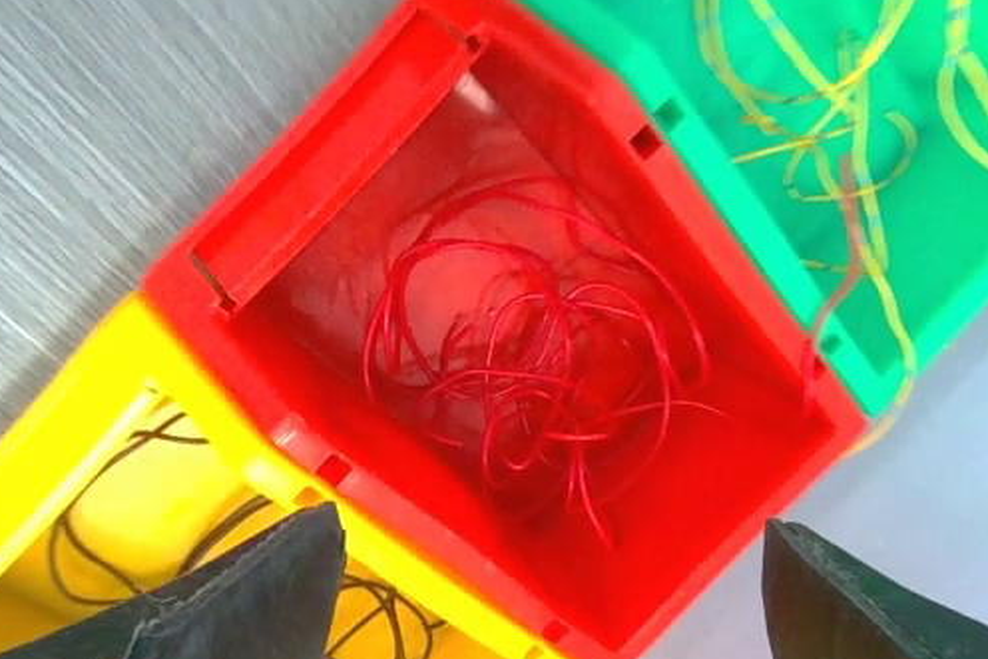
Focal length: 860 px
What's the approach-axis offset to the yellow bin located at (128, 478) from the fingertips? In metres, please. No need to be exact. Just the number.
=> 0.08
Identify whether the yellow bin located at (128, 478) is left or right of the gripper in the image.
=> left
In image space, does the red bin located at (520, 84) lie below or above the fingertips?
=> above
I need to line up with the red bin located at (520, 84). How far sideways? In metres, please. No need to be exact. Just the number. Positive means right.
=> -0.01
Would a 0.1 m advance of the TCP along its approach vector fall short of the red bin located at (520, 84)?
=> yes
